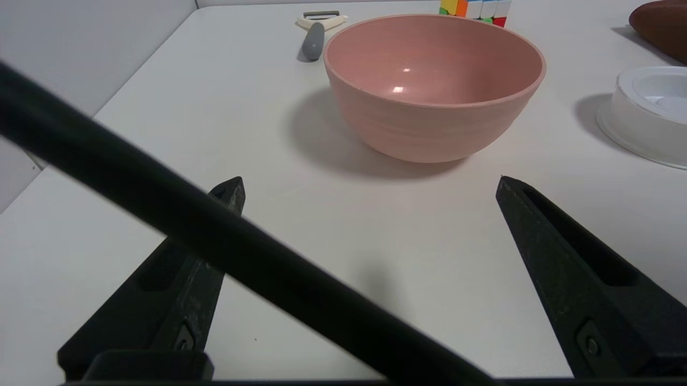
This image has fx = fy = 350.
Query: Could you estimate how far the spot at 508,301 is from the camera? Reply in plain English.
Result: The camera sees the spot at 508,301 at a depth of 185 millimetres.
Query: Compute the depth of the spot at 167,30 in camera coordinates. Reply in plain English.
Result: In camera coordinates, the spot at 167,30 has a depth of 474 millimetres.
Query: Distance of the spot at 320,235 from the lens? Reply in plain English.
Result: In this image, the depth of the spot at 320,235 is roughly 222 millimetres.
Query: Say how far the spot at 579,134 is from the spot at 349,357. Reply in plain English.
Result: The real-world distance between the spot at 579,134 and the spot at 349,357 is approximately 264 millimetres.
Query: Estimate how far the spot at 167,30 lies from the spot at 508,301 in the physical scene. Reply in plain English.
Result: Between the spot at 508,301 and the spot at 167,30, the distance is 524 millimetres.
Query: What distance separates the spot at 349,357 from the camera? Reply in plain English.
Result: The distance from the camera to the spot at 349,357 is 168 millimetres.
